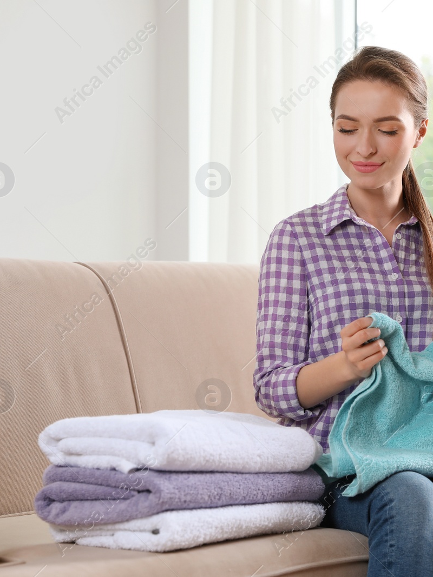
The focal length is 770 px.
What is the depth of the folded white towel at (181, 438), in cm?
103.4
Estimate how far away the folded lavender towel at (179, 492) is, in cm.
100.3
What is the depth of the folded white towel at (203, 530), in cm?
100.8
